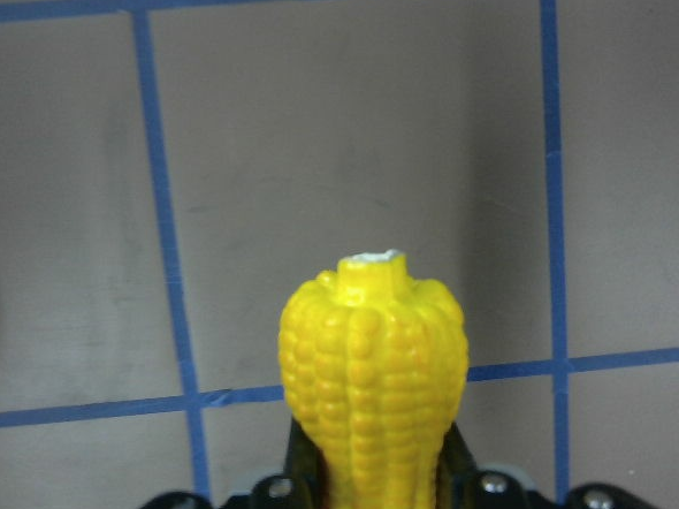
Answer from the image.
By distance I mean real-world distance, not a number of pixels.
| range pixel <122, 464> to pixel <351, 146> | 244 millimetres |
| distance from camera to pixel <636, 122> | 324 millimetres |
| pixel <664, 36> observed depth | 317 millimetres |
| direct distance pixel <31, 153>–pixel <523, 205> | 292 millimetres |
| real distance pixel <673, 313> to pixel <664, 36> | 171 millimetres |
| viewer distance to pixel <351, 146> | 315 millimetres |
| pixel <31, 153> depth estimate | 304 millimetres |
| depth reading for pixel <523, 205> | 327 millimetres |
